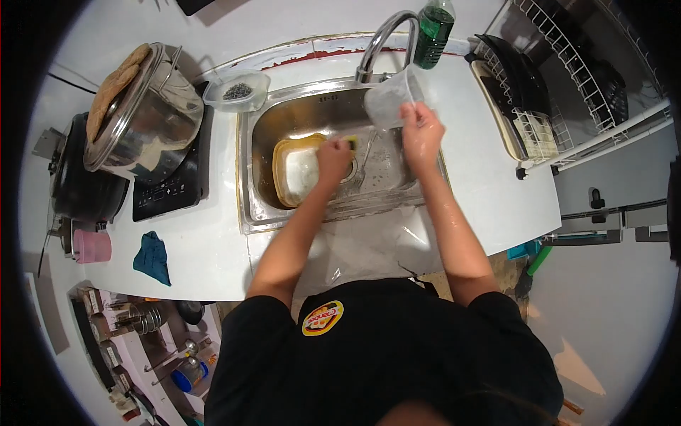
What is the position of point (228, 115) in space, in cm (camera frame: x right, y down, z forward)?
(-31.5, -24.1, 46.5)

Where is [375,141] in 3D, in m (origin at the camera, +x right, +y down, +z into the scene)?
(0.079, -0.209, 0.650)

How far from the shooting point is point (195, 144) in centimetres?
38.9

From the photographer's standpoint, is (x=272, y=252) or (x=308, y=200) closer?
(x=272, y=252)

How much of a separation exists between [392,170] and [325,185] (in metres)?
0.31

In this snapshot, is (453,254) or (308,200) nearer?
(453,254)

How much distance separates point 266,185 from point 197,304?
1.14 m

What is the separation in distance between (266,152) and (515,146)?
67.0 cm

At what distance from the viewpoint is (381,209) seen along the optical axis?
443mm

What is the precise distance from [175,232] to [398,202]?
56.3 cm

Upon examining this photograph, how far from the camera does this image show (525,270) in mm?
1242

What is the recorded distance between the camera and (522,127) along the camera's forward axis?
0.40 meters

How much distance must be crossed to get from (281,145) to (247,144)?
0.12 metres

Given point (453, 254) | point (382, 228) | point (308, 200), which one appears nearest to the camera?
point (453, 254)

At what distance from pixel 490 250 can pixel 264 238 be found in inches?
20.12

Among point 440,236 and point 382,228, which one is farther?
point 382,228

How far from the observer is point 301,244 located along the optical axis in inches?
13.96

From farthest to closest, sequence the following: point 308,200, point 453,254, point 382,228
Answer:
point 382,228
point 308,200
point 453,254

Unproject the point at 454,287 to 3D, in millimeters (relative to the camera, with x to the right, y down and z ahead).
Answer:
(178, 134, 325)

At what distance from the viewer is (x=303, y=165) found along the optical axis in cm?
62.6

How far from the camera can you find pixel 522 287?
1.20m

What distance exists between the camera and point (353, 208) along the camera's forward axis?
449 mm

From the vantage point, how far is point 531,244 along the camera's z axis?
45.11 inches
